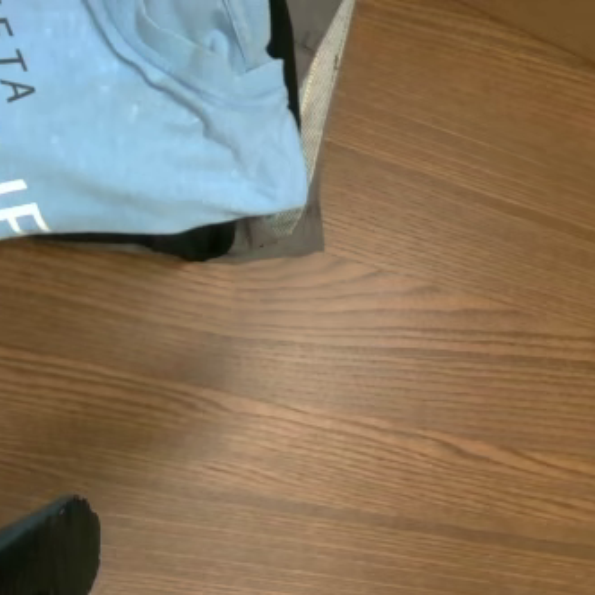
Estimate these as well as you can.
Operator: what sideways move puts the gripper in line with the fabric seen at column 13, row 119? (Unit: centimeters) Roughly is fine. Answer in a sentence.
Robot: Measured left/right from the fingertips, the fabric seen at column 13, row 119 sits 19 cm left.
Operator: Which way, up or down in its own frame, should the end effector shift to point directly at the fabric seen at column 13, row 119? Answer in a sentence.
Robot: In the gripper's own frame, pointing straight at the fabric seen at column 13, row 119 requires the gripper to move up.
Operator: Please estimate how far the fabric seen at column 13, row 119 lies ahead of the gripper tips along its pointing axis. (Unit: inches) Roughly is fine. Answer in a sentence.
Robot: The approach-axis offset between the TCP and the fabric seen at column 13, row 119 is 10 in.
